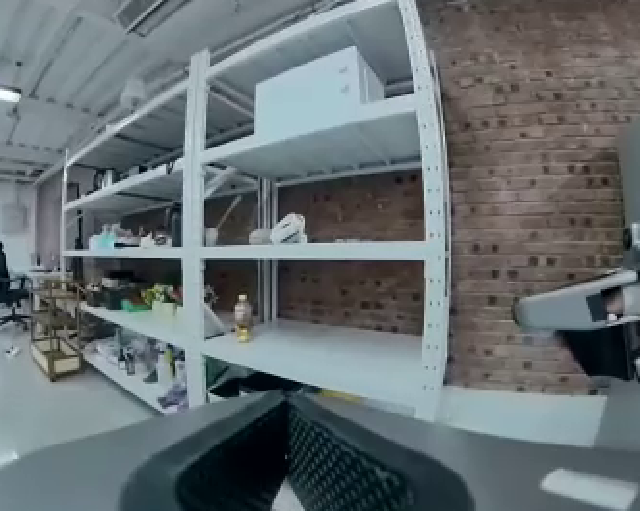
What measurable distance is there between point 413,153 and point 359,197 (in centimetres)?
39.7

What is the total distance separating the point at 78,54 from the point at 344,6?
107.39 inches

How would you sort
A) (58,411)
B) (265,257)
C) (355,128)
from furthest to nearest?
1. (58,411)
2. (265,257)
3. (355,128)

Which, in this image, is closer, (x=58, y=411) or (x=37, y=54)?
(x=58, y=411)

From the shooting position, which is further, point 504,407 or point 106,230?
point 106,230

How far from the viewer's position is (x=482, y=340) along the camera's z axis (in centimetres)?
128.8

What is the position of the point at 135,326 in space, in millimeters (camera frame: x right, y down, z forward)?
(-1040, 416, 1431)

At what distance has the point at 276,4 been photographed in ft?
4.834

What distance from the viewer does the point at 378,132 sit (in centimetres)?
95.8

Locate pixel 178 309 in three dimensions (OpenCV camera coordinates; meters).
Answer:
(-0.862, 0.337, 1.632)

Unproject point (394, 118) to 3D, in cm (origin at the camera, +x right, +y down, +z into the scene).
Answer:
(23.3, -41.6, 83.9)

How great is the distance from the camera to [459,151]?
4.353 feet

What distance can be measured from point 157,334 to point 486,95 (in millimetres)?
2055

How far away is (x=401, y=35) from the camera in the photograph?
983mm

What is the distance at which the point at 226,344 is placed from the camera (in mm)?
1188

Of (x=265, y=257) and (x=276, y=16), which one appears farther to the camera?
(x=276, y=16)

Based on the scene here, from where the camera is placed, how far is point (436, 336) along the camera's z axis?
2.497 feet

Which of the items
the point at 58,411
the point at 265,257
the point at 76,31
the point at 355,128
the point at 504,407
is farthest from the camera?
the point at 76,31

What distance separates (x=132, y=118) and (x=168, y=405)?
5.603 ft

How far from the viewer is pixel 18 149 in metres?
3.207

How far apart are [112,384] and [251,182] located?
6.040 feet

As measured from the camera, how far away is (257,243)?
1.100m

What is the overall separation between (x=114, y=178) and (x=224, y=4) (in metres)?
1.473
